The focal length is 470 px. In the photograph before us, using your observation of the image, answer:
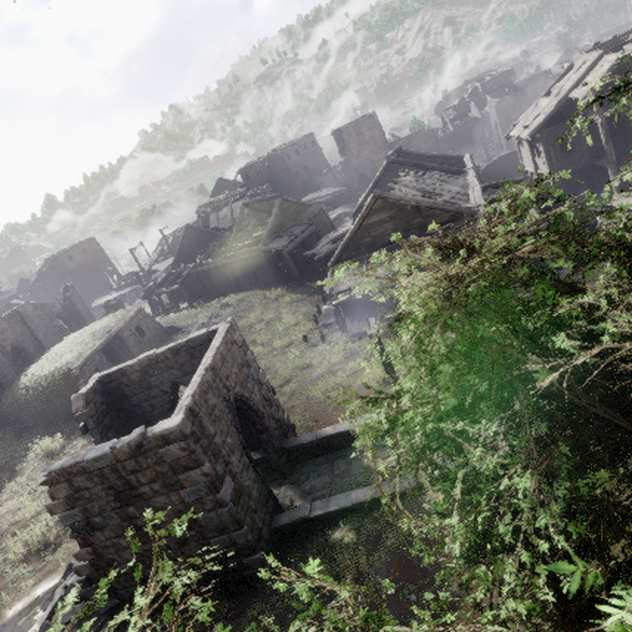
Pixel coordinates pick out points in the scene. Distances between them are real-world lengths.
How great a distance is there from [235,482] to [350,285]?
1502cm

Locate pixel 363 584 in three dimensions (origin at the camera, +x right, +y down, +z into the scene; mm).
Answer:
(975, 5532, 10448)

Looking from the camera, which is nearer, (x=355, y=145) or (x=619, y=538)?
(x=619, y=538)

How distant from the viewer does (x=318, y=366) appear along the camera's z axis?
24.8 meters

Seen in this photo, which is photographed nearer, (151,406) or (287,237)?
(151,406)

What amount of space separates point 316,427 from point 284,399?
3.75m

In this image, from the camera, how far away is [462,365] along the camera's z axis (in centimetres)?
379

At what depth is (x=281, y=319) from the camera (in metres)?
32.3

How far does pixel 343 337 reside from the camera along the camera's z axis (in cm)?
2653

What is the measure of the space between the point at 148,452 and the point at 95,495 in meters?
2.13

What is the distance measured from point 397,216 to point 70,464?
19664 mm

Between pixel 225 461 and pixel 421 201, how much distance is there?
58.2 ft

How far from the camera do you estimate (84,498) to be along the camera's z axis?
12212mm

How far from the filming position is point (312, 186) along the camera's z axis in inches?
2666

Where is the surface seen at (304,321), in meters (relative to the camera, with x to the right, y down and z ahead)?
(-0.74, 0.22, 30.28)

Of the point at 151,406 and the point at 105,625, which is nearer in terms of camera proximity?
the point at 105,625

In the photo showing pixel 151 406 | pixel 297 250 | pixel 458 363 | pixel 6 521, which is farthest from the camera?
pixel 297 250

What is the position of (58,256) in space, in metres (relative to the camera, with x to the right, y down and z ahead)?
(-40.75, -9.60, 72.14)

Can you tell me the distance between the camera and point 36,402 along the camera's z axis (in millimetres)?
26530

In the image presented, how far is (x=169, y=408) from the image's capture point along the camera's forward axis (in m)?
17.7

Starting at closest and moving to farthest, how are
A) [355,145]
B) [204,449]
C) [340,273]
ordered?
[340,273], [204,449], [355,145]

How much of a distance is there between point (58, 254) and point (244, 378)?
227ft

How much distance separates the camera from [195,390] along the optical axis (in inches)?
491
